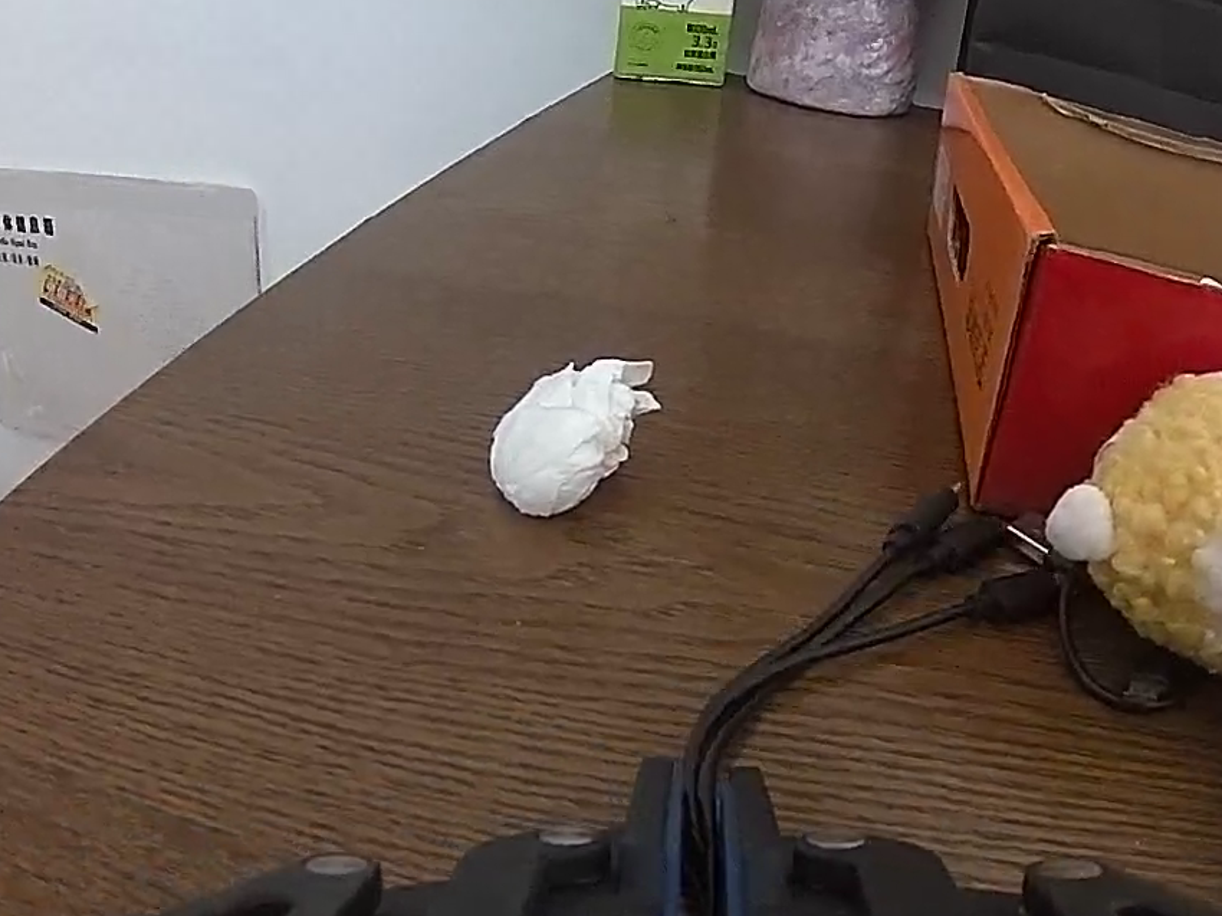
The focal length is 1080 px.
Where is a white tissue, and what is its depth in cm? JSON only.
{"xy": [555, 447], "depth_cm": 23.1}
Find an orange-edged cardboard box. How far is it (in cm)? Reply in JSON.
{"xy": [1067, 187], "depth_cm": 41.6}
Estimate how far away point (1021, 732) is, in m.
0.197
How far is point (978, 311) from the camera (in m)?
0.280
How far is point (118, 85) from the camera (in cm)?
82.7
